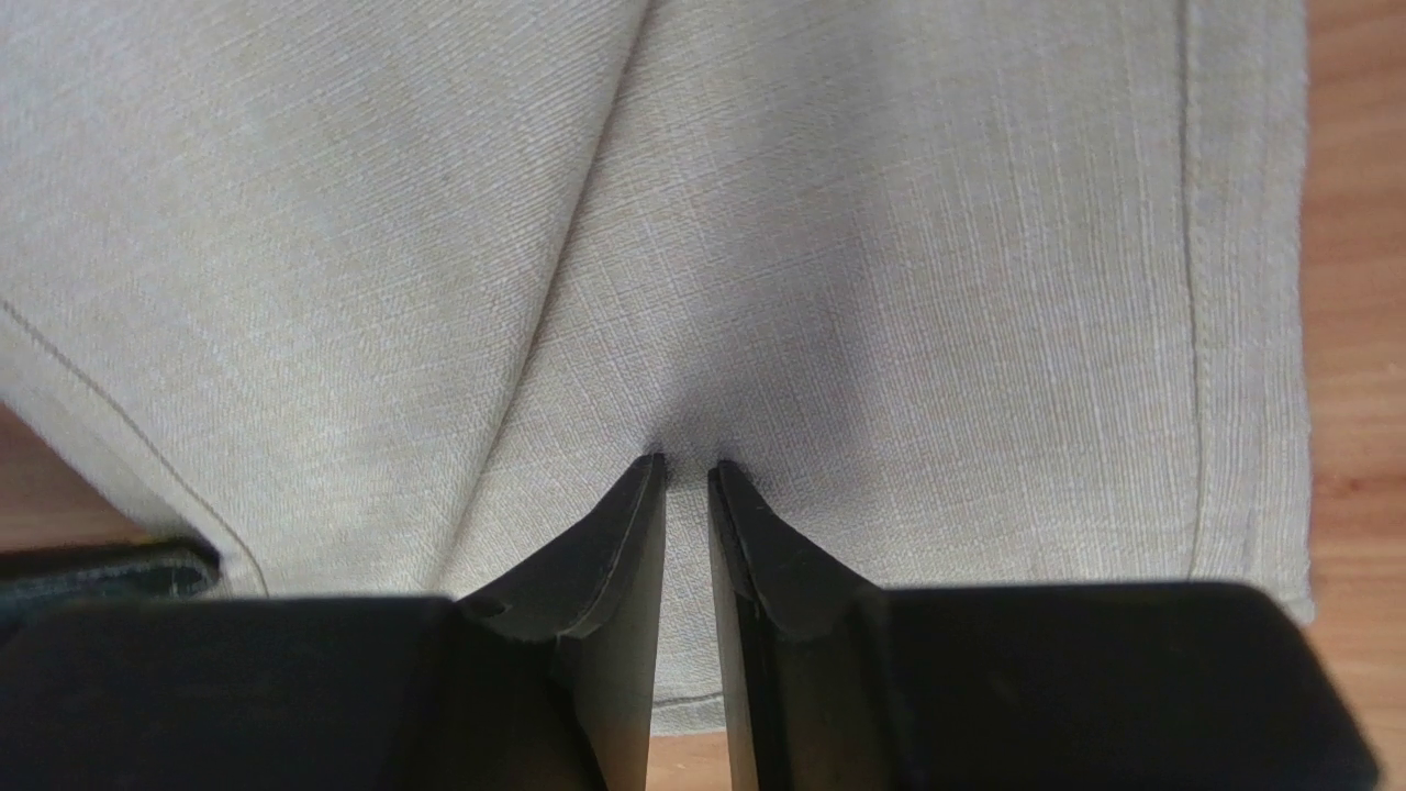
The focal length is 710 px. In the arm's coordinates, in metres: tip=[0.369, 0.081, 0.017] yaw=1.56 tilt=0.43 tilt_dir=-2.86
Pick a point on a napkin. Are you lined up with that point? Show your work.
Napkin: pixel (925, 248)
Where the gripper would land: (691, 472)
Gap right in the picture: about 0.041 m
Gap up in the picture: about 0.050 m
Picture right, in the arm's axes = (cos(yaw), sin(yaw)) = (cos(1.56), sin(1.56)) = (0.011, 1.000)
Picture up, in the arm's axes = (-sin(yaw), cos(yaw)) = (-1.000, 0.011)
Move = gap right * picture right + gap up * picture up = 0.041 * (0.011, 1.000) + 0.050 * (-1.000, 0.011) = (-0.050, 0.042) m
Target = tip + move = (0.369, 0.081) + (-0.050, 0.042) = (0.319, 0.123) m
Distance to move = sqrt((-0.050)^2 + 0.042^2) = 0.065 m
Lined up (within 0.02 m)? 0.065 >= 0.02, so no
